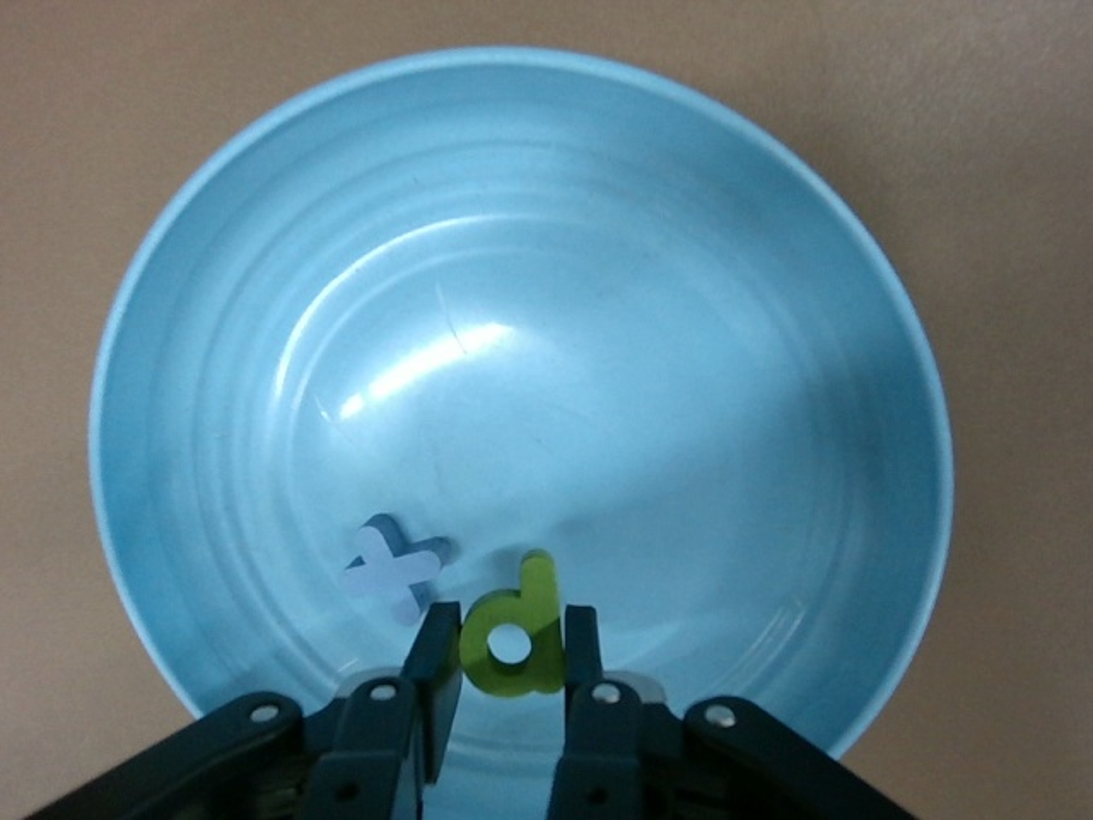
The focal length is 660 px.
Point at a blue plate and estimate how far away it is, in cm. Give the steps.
Pixel: (509, 299)
Endpoints: (97, 364), (944, 418)
Span in pixels = √((944 − 97)² + (418 − 364)²) = 849 px
Actual span ≈ 18.8 cm
Distance from the camera = focal length × actual span ÷ span in pixels = 660 × 18.8 ÷ 849 = 14.6 cm
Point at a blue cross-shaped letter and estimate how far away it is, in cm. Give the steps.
Pixel: (393, 571)
Endpoints: (357, 551), (427, 582)
Span in pixels = √((427 − 357)² + (582 − 551)²) = 77 px
Actual span ≈ 2.0 cm
Distance from the camera = focal length × actual span ÷ span in pixels = 660 × 2.0 ÷ 77 = 17.1 cm
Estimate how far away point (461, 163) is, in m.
0.151
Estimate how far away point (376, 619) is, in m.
0.184
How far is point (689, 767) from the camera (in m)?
0.106
